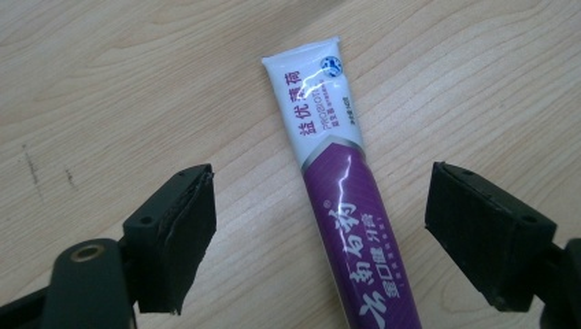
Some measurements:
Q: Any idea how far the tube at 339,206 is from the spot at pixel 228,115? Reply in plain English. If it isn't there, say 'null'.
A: The actual distance between the tube at 339,206 and the spot at pixel 228,115 is close to 8.6 cm.
